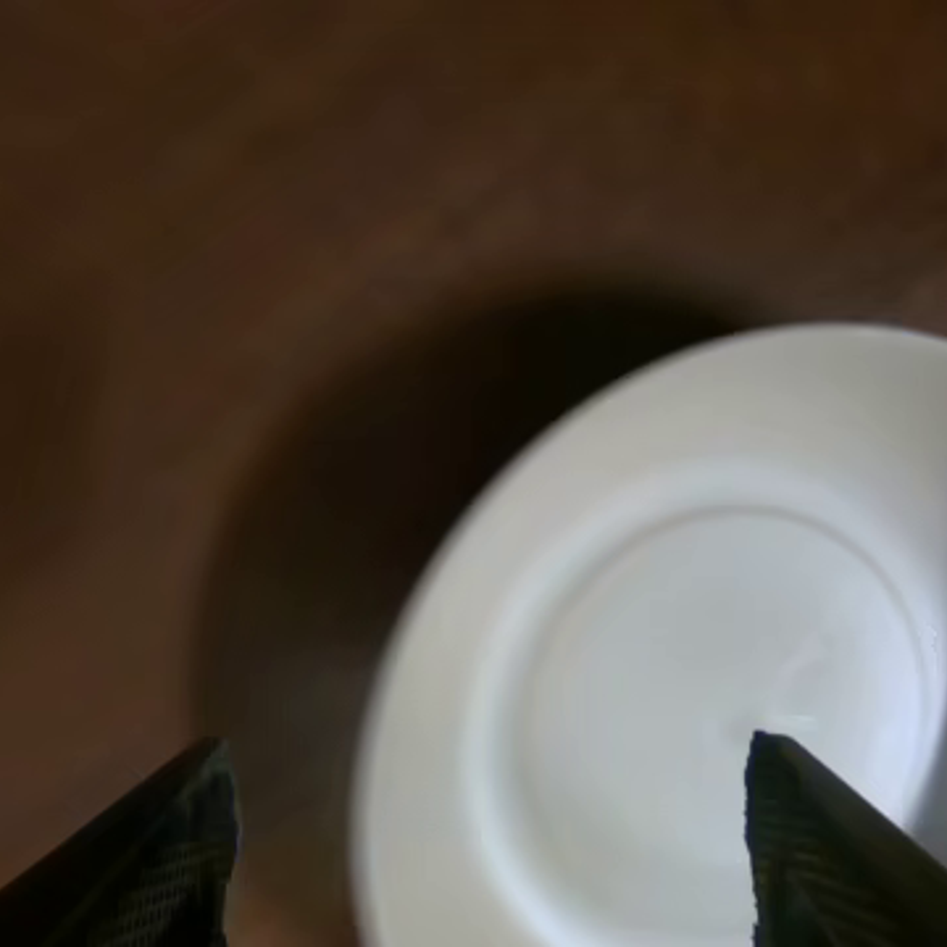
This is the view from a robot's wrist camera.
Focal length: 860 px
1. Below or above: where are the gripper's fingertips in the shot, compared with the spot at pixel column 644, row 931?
Above.
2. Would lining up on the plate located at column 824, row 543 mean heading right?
Yep.
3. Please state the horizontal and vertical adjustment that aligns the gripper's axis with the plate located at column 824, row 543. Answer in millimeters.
Right 93 mm; down 41 mm.
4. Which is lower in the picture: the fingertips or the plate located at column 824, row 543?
The fingertips.
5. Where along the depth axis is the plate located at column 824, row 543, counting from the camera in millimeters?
Approximately 227 mm.
